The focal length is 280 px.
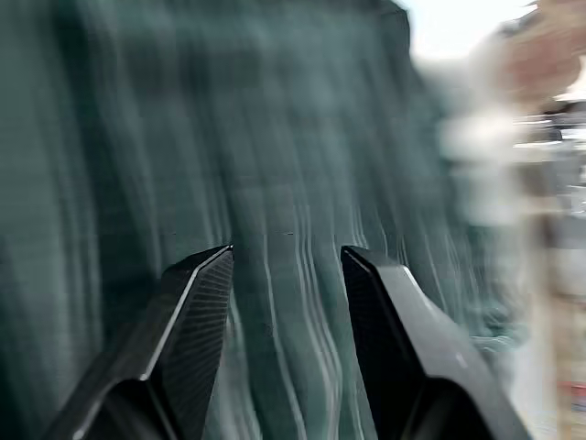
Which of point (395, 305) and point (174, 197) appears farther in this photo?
point (174, 197)

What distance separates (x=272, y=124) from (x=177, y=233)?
0.084 metres

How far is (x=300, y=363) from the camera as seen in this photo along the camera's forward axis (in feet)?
0.448

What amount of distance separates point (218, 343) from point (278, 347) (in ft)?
0.180

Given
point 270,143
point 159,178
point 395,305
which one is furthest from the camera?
point 270,143

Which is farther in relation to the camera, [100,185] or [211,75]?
[211,75]

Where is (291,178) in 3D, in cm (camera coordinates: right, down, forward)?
(0.0, -3.3, 15.9)

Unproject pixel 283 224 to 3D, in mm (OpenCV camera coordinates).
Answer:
(-4, -7, 149)

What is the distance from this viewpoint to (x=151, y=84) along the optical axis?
0.123 m

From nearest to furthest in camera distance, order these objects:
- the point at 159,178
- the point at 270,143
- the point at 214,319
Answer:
the point at 214,319
the point at 159,178
the point at 270,143

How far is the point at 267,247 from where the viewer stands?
0.140 meters

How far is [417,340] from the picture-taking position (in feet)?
0.179

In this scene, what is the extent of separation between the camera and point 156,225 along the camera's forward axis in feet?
0.372

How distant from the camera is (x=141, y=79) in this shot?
0.397ft

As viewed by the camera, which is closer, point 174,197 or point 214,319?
point 214,319

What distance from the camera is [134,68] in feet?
0.394

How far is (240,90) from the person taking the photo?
15.1 centimetres

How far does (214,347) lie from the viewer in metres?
0.081

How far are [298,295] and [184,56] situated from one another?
0.429 ft

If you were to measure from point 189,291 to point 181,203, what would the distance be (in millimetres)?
66

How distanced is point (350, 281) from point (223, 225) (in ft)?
0.221

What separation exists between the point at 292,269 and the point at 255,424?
0.070 meters

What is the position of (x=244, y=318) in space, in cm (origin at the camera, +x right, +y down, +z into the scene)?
(-2.1, 3.7, 12.5)
